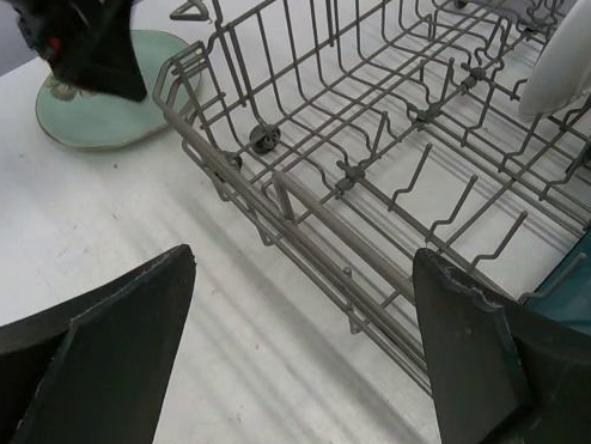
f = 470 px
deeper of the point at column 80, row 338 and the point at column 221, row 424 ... The point at column 221, row 424
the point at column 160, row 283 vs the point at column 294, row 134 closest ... The point at column 160, row 283
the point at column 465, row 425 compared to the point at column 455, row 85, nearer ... The point at column 465, row 425
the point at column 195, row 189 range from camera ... 50 cm
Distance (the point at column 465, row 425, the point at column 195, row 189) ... 43 cm
